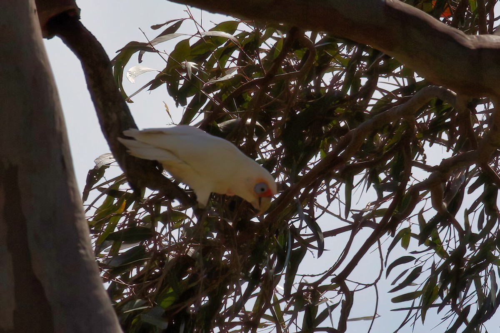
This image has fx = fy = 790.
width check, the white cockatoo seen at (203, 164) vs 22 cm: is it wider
no
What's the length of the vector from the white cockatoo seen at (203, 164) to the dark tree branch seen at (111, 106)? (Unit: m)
approximately 0.246 m
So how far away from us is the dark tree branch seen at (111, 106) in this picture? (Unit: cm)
approximately 166.4 cm
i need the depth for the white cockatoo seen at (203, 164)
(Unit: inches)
approximately 62.5 in
